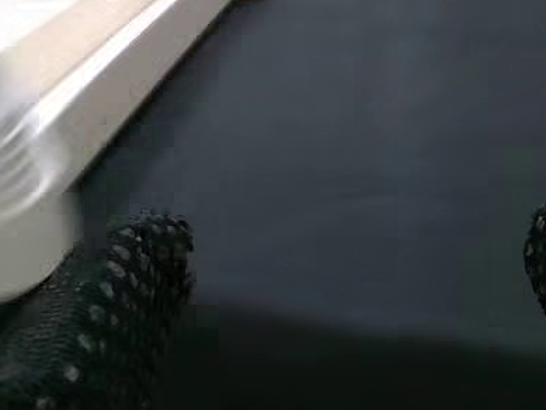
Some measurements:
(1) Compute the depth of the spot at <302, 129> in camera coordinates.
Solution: 30.4 cm
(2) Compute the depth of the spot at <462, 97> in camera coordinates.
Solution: 34.1 cm
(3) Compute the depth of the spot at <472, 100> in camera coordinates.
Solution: 33.9 cm
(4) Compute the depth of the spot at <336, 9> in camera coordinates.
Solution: 42.9 cm
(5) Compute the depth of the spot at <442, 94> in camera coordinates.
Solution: 34.3 cm
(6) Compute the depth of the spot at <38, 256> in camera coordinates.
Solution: 20.9 cm
